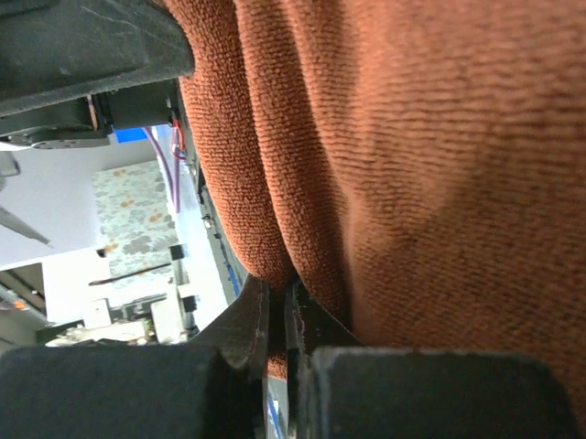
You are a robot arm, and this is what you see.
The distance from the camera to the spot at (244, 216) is 12.1 centimetres.
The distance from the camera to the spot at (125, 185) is 223.0 centimetres.
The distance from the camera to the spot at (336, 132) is 9.5 centimetres.
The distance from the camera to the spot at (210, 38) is 10.3 centimetres.
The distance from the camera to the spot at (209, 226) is 35.7 centimetres.
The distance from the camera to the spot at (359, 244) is 10.3 centimetres.
